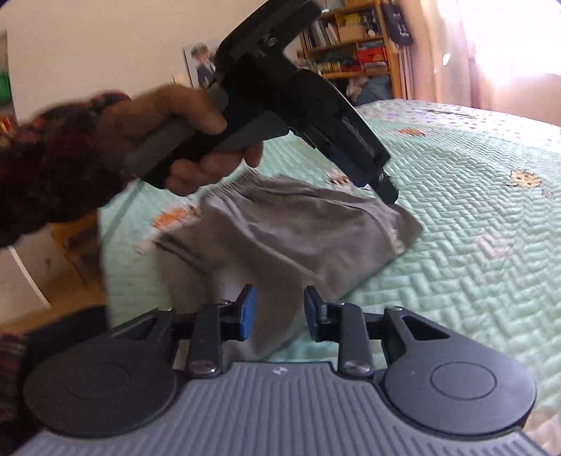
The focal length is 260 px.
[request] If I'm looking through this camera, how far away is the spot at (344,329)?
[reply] 0.08m
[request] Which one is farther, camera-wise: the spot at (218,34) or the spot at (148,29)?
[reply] the spot at (218,34)
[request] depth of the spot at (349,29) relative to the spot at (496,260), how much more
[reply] 1.66m
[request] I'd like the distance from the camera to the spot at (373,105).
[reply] 1.25m
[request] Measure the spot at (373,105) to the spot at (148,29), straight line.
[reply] 1.73m
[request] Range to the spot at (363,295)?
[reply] 0.21m
